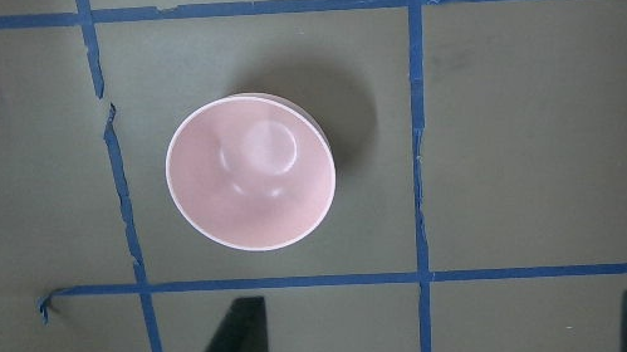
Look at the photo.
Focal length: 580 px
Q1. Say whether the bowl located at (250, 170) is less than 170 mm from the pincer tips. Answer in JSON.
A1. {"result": false}

